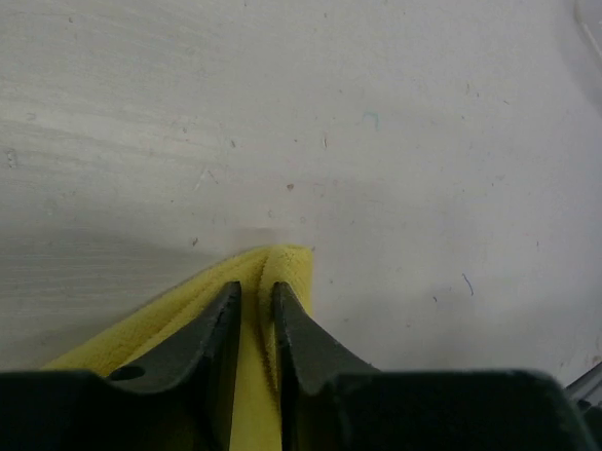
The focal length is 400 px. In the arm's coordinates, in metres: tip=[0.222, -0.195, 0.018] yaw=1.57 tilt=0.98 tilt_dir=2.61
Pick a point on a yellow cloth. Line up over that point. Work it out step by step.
Yellow cloth: pixel (256, 445)
Going straight down, the gripper lands at: (247, 286)
Offset right in the image ≈ 0.003 m
Offset up in the image ≈ -0.062 m
Image right, in the arm's axes = (cos(yaw), sin(yaw)) = (cos(1.57), sin(1.57)) = (0.001, 1.000)
Image up, in the arm's axes = (-sin(yaw), cos(yaw)) = (-1.000, 0.001)
Move = offset right × image right + offset up × image up = 0.003 × (0.001, 1.000) + (-0.062) × (-1.000, 0.001) = (0.062, 0.003) m
Goal = tip + move = (0.222, -0.195) + (0.062, 0.003) = (0.284, -0.192) m
Distance to move = √(0.062² + 0.003²) = 0.062 m
Lined up before the move (within 0.02 m)? 0.062 ≥ 0.02, so no
